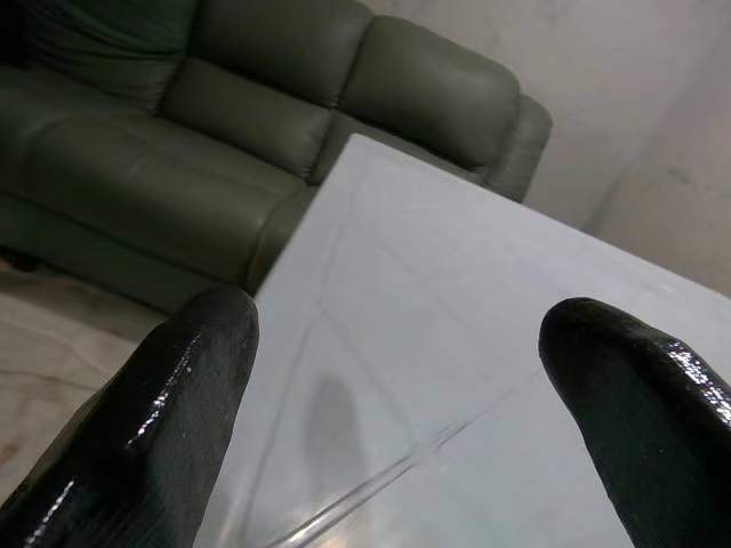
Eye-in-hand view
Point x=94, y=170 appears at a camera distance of 96.6 cm.
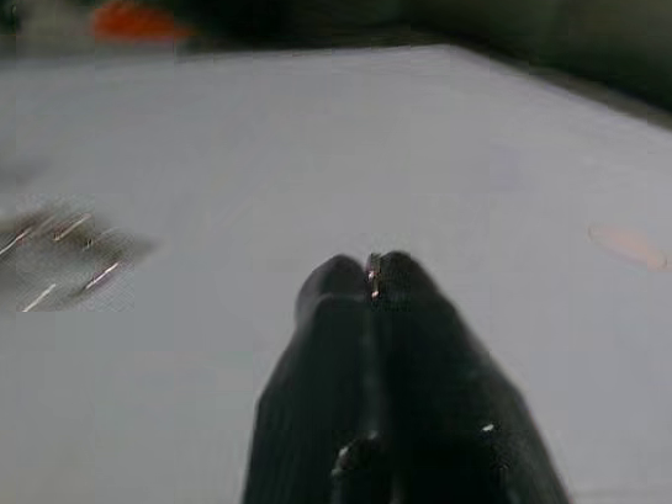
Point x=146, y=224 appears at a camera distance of 22.3 cm.
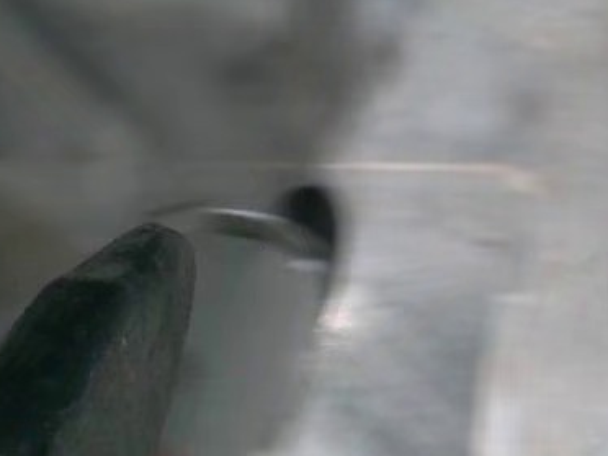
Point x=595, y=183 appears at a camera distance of 60.2 cm.
